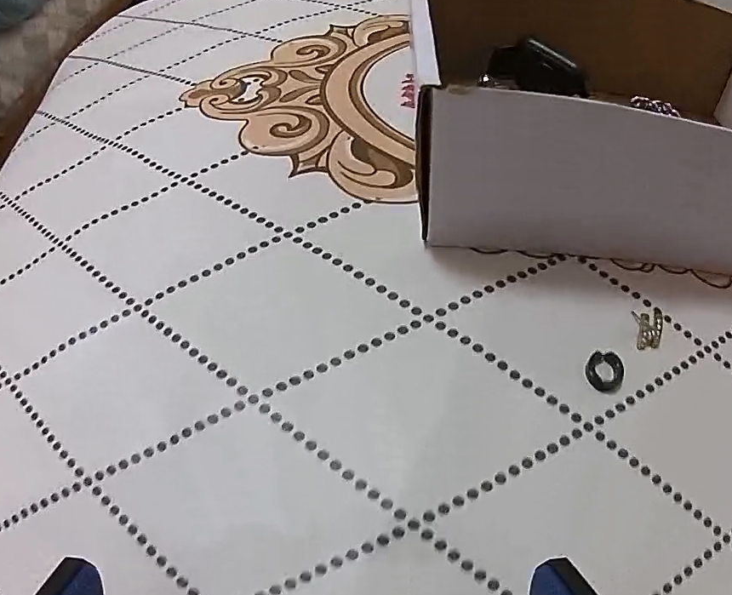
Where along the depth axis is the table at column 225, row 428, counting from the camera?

15.5 cm.

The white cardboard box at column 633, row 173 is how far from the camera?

14.7 cm.

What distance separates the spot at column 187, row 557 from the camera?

13.3 cm.

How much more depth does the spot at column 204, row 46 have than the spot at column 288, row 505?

15.2 cm.

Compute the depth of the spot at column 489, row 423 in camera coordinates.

15.3 cm.

